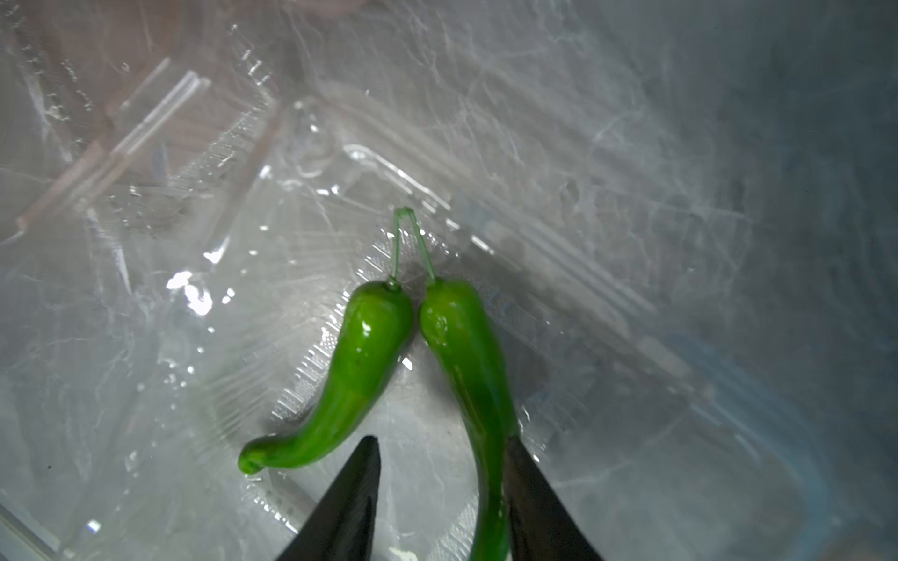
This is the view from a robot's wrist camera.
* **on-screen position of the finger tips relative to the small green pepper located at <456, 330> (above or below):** below
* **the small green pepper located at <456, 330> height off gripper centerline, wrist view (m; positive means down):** -0.028
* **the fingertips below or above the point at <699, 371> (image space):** below
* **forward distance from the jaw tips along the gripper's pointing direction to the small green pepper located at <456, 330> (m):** 0.021
